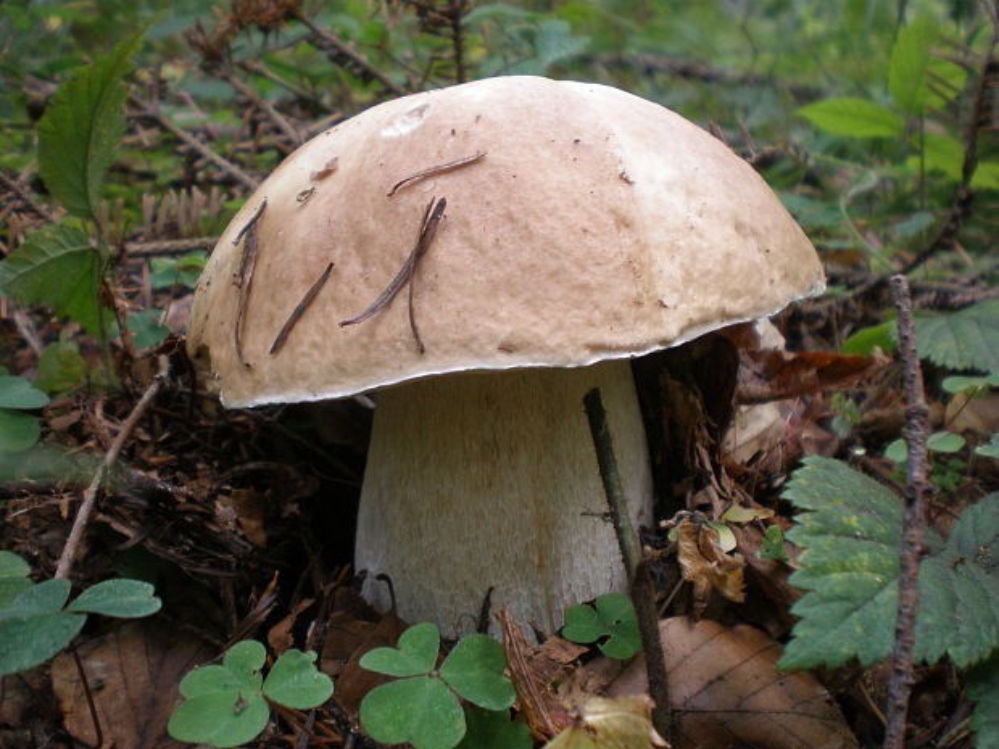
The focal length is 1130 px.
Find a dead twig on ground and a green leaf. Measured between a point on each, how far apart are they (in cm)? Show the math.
Dead twig on ground: at (105, 469), depth ≈ 20.6 cm
Green leaf: at (86, 129), depth ≈ 21.8 cm
Gap across the image ≈ 6.5 cm
Depth gap = 21.8 - 20.6 = 1.2 cm
Straight-line distance = √(gap across the image² + depth gap²) = √(6.5² + 1.2²) = 6.6 cm
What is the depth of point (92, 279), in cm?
22.8
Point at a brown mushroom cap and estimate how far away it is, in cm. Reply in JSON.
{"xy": [503, 242], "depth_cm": 17.2}
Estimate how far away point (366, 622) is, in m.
0.209
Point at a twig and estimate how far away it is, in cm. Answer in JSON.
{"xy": [632, 562], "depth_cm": 17.0}
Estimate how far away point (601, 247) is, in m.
0.172
